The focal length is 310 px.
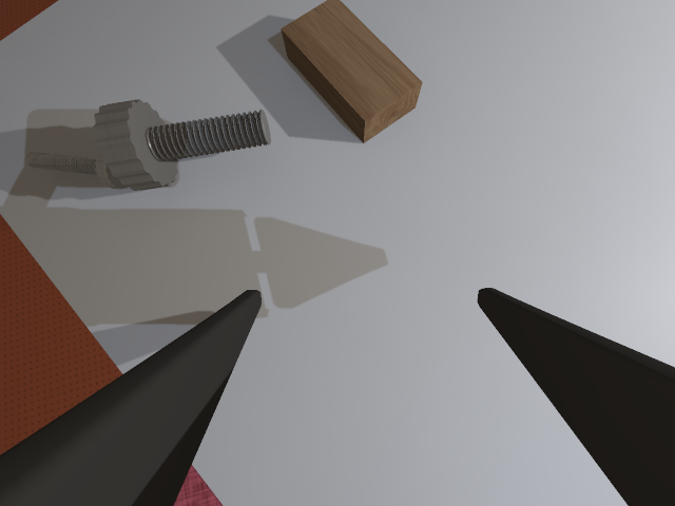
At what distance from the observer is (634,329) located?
0.17 meters

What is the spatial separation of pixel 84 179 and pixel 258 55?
0.14 m

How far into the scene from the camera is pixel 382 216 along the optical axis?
19.1cm

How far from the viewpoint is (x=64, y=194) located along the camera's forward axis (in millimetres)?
204

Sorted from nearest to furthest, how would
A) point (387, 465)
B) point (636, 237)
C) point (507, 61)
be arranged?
point (387, 465), point (636, 237), point (507, 61)

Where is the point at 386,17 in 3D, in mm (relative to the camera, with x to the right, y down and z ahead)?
(36, -171, 229)

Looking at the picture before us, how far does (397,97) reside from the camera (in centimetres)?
18.5

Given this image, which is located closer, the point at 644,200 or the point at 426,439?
the point at 426,439

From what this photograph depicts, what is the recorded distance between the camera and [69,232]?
0.20 metres

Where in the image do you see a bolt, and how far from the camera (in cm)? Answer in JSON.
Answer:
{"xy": [152, 146], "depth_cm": 17.5}

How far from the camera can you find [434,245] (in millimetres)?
185

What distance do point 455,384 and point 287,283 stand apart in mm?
106

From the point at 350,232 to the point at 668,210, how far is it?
186mm

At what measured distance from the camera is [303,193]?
19.7 centimetres

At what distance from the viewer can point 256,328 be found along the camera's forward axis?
0.18m

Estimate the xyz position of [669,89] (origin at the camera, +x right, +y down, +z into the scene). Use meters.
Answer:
(0.215, -0.106, 0.204)

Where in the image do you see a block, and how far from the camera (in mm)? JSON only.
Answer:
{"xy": [351, 69], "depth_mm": 192}

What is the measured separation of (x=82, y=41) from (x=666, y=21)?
0.42 metres

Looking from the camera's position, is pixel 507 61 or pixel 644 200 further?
pixel 507 61
